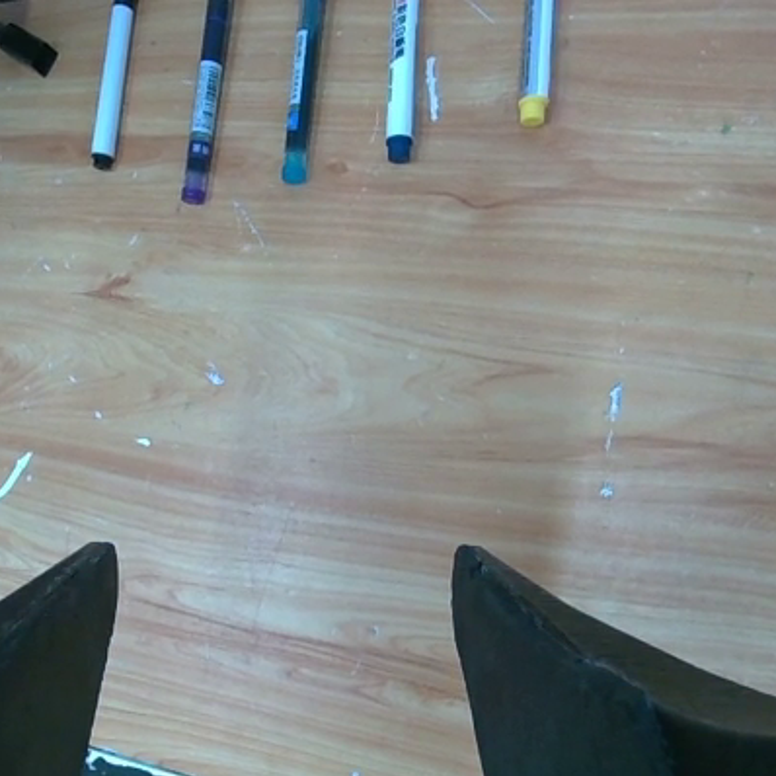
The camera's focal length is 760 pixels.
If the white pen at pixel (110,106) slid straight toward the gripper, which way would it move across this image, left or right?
Right
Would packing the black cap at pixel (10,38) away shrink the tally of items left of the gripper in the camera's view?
Yes
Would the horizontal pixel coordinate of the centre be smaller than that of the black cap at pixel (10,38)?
No
